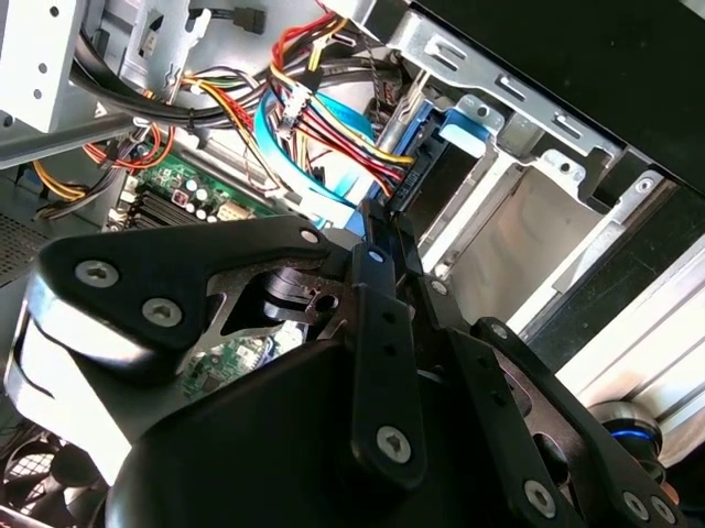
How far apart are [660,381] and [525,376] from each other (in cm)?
35.9

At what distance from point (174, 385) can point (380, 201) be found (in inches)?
4.43

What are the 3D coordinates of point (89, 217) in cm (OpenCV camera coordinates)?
(-21.5, -3.7, 35.6)

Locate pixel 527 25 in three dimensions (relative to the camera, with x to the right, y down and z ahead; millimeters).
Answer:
(50, -68, 123)

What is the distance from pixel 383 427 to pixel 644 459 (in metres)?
0.390

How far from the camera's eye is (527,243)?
0.804 ft

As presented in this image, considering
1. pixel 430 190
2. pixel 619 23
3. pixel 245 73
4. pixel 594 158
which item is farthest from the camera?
pixel 245 73

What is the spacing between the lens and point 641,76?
4.96 inches

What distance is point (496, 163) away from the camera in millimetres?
160

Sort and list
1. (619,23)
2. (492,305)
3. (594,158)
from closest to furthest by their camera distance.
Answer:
1. (619,23)
2. (594,158)
3. (492,305)

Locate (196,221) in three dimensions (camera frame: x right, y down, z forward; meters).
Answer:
(-0.117, -0.031, 0.329)

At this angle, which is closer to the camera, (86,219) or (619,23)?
(619,23)

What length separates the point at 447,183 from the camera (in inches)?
6.60

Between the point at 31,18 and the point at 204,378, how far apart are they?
1.064 feet

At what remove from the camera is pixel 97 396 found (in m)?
0.066

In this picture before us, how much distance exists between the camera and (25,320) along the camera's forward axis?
0.074 metres

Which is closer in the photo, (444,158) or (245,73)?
(444,158)

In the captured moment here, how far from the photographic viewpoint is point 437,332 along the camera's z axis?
0.346 ft

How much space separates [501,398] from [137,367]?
67 mm

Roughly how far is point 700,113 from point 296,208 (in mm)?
251

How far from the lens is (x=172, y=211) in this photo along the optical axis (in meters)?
0.329

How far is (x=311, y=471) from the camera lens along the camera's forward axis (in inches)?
2.49

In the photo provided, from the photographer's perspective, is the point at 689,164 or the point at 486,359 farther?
the point at 689,164
